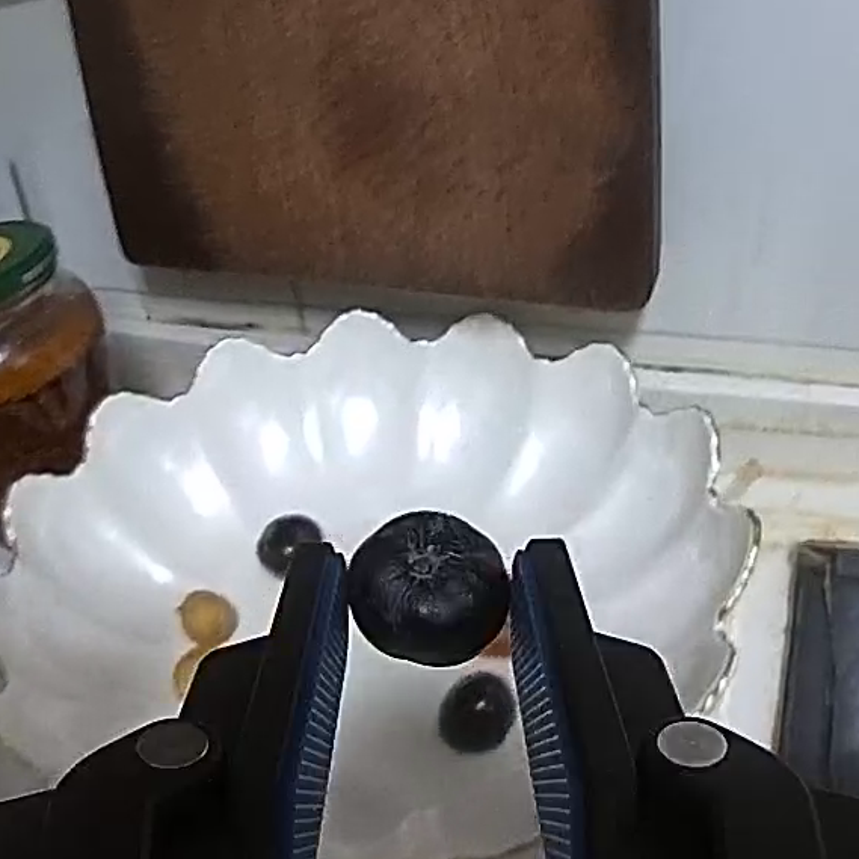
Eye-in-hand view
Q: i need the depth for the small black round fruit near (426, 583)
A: The camera is 11.8 centimetres from the small black round fruit near (426, 583).
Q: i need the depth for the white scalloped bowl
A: The camera is 42.9 centimetres from the white scalloped bowl.
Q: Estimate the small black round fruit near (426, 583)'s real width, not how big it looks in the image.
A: About 2.1 centimetres, judging by the image.
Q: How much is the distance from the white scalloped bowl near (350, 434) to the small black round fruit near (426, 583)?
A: About 31.3 centimetres.
